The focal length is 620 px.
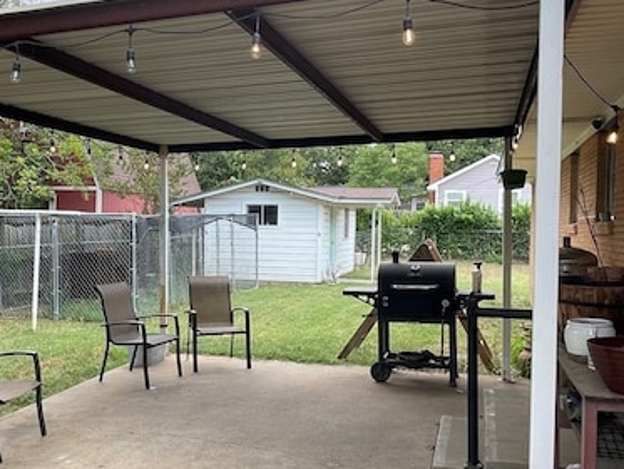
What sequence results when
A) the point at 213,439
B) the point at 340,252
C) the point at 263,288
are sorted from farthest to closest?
the point at 340,252 > the point at 263,288 > the point at 213,439

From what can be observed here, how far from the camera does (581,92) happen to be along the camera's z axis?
5188mm

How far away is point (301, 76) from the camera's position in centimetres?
404

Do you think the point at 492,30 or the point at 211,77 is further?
the point at 211,77

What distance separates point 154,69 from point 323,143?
3.47 m

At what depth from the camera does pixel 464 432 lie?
444 cm

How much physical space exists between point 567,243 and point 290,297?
567cm

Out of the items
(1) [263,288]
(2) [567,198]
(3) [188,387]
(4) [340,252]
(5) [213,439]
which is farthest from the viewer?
(4) [340,252]

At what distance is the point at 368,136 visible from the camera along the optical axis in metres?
6.84

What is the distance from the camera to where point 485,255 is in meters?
20.4

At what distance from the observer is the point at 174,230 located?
1207 centimetres

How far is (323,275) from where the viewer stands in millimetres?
15482

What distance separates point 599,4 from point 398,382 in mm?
3945

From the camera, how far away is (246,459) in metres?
3.93

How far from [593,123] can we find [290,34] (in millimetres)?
4079

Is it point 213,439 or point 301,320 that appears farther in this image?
point 301,320

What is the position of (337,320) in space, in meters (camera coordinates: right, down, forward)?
(0.35, 1.31, 9.59)

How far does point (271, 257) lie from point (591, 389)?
13077 millimetres

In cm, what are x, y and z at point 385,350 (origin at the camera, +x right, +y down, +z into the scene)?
(70, 114, 624)

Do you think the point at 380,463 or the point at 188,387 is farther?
the point at 188,387

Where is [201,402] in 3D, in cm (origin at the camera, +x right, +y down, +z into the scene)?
(-94, 142, 516)

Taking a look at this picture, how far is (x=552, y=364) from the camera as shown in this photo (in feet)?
7.77

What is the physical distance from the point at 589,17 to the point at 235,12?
1751mm
